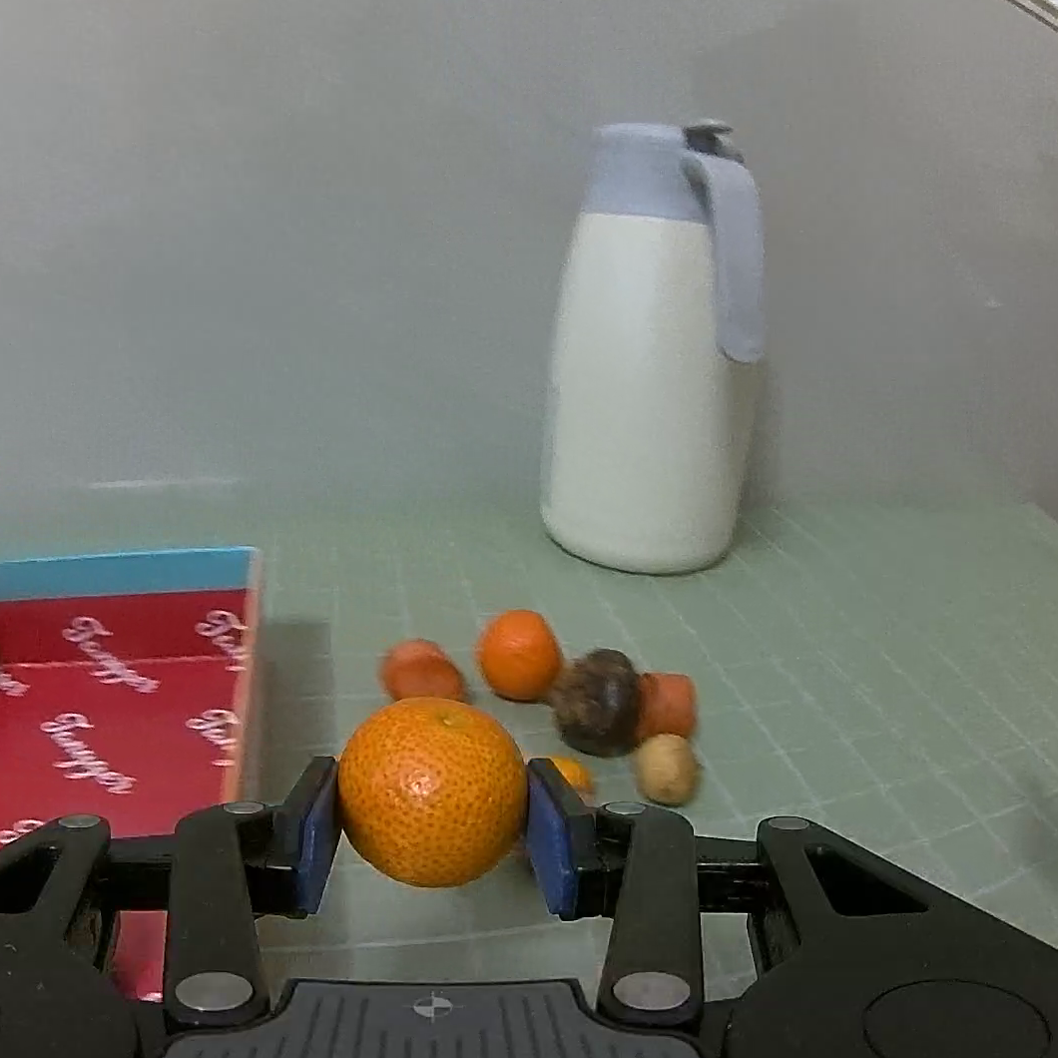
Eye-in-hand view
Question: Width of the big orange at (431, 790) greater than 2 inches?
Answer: no

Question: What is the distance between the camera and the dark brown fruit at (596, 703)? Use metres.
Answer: approx. 0.282 metres

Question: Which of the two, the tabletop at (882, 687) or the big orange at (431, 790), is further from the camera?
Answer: the tabletop

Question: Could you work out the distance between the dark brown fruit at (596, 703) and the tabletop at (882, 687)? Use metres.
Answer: approx. 0.175 metres

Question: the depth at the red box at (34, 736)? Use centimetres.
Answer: approx. 29.0 centimetres

